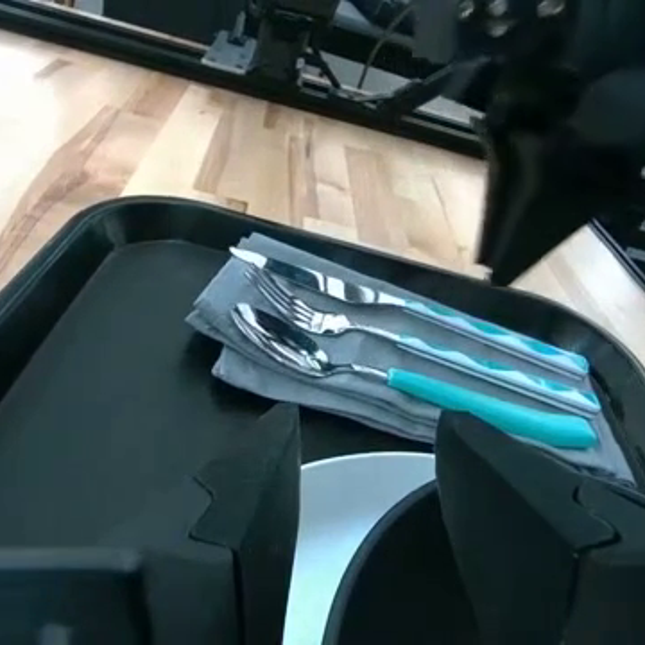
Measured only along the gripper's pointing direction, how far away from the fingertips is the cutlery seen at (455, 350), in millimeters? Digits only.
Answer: 227
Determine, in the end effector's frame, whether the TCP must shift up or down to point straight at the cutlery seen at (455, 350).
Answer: down
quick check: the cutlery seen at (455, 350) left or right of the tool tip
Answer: right
